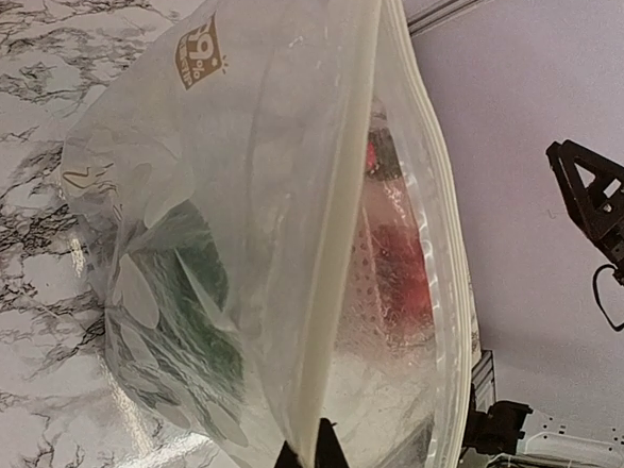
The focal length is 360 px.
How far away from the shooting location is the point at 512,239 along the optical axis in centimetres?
62.4

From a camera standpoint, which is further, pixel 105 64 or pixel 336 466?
pixel 105 64

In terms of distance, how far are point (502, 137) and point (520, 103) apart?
3.00 inches

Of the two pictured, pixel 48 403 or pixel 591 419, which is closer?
pixel 48 403

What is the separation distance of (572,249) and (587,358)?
0.223 m

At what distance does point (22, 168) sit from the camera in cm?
22.8

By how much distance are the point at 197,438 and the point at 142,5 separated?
45.1 cm

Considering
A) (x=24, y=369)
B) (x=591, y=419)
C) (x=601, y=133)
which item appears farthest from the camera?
(x=591, y=419)

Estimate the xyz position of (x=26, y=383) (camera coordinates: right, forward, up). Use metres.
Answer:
(-0.227, 0.204, -0.116)

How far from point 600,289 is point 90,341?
29.64 inches

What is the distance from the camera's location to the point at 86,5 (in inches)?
10.60

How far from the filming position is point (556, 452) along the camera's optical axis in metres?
0.379

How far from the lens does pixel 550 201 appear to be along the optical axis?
55.6cm

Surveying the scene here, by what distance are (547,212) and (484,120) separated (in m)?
0.213

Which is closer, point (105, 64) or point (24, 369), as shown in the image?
point (24, 369)

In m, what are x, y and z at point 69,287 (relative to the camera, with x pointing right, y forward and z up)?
(-0.197, 0.244, -0.042)

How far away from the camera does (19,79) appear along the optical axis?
0.227 m

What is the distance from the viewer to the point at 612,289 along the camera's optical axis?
485mm

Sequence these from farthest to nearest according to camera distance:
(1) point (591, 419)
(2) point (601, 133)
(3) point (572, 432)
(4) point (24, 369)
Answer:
(1) point (591, 419) → (2) point (601, 133) → (3) point (572, 432) → (4) point (24, 369)

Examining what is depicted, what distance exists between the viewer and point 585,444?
35.1cm

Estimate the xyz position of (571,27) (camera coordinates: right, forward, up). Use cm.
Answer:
(45.7, 44.8, 36.9)

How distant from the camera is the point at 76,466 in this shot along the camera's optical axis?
21.2cm

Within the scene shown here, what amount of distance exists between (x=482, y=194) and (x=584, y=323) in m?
0.330
